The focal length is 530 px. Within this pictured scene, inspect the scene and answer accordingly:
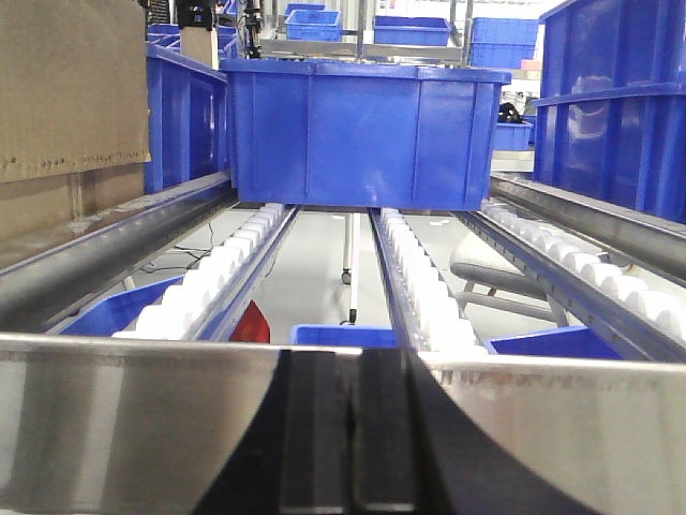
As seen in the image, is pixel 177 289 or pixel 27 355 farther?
pixel 177 289

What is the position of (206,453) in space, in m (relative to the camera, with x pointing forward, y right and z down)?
(0.195, -0.050, 0.078)

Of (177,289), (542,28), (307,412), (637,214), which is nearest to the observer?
(307,412)

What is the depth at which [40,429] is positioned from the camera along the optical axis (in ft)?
0.641

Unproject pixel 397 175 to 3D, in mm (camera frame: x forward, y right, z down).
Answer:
(678, 70, -83)

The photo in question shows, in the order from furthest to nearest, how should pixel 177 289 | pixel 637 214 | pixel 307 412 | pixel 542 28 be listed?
pixel 542 28, pixel 637 214, pixel 177 289, pixel 307 412

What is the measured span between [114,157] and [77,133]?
0.067 metres

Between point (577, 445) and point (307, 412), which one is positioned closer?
point (307, 412)

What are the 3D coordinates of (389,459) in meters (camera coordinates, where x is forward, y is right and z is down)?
(0.078, 0.007, 0.032)

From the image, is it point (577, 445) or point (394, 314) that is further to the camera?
point (394, 314)

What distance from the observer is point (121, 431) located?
19.4cm

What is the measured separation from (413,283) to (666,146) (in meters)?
0.419

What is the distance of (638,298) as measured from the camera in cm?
35.3

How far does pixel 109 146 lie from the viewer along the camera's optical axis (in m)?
0.500

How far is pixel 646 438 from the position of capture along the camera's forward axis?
0.634ft

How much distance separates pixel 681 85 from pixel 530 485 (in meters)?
0.627

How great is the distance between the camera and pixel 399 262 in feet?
1.513

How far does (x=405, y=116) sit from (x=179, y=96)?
0.298 m

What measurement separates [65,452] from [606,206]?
2.003ft

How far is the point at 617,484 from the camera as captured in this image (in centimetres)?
19.2

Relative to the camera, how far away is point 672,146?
0.598m

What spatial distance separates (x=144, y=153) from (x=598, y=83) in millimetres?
623

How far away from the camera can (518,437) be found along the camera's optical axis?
0.640 feet
